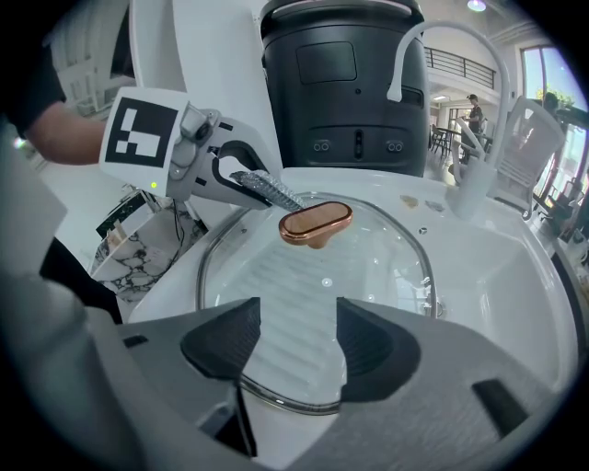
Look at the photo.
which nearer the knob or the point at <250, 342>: point at <250, 342>
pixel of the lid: <359, 275>
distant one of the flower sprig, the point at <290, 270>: not in frame
